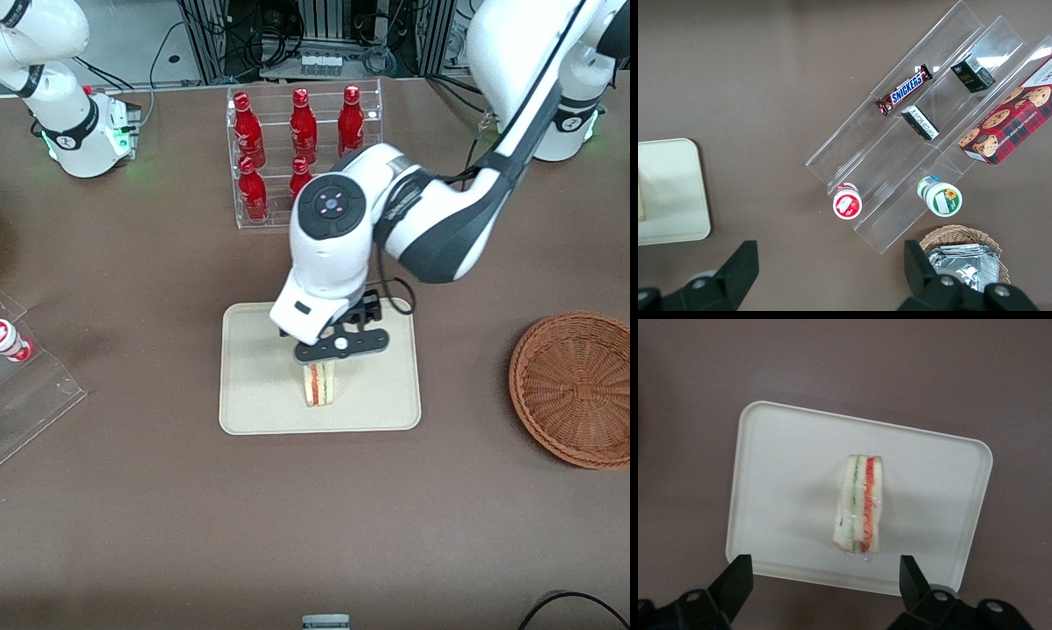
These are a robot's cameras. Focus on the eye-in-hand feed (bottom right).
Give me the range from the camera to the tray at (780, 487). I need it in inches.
Its depth is about 15.0 inches.
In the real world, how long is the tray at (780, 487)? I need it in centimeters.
Around 38.3 centimeters long.
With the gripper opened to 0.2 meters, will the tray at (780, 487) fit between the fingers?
no
